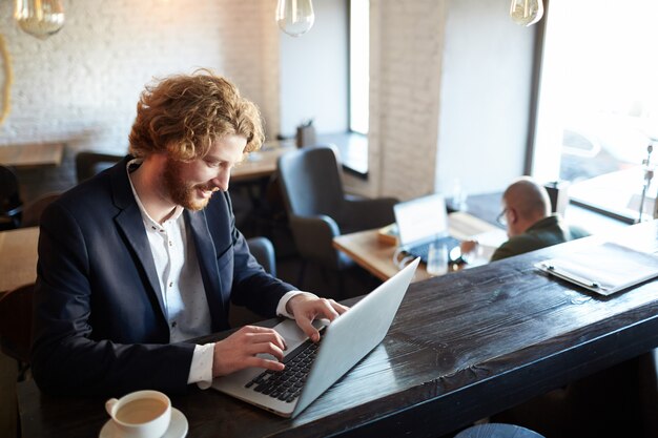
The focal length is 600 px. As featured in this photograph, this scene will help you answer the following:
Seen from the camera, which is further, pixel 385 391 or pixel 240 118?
pixel 240 118

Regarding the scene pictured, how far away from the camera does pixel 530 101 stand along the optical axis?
3770mm

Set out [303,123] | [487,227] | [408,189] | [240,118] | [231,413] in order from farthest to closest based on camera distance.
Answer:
[303,123] > [408,189] > [487,227] > [240,118] > [231,413]

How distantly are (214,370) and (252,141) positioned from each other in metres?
0.68

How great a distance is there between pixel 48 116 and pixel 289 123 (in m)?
2.09

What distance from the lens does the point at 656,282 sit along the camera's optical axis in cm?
151

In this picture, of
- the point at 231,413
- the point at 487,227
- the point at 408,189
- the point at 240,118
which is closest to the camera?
the point at 231,413

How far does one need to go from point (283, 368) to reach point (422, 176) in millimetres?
2804

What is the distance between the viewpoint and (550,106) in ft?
12.2

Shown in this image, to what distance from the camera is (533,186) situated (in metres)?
2.49

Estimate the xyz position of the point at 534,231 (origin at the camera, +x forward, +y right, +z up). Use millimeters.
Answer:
(2314, 797, -49)

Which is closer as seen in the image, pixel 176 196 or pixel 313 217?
pixel 176 196

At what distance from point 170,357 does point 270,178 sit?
11.0ft

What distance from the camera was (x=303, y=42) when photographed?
5.37 metres

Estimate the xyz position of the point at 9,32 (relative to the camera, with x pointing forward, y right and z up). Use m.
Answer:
(4.81, -2.57, 1.51)

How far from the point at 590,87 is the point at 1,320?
3.13 m

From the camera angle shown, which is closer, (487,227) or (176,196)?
(176,196)

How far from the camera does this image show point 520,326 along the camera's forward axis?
52.6 inches

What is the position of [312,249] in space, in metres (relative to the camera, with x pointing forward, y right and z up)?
(3.47, -0.09, -0.18)

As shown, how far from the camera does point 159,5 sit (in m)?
5.23

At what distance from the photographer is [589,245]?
1780 millimetres

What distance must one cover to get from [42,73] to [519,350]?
4922mm

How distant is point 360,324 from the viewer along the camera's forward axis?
3.63 ft
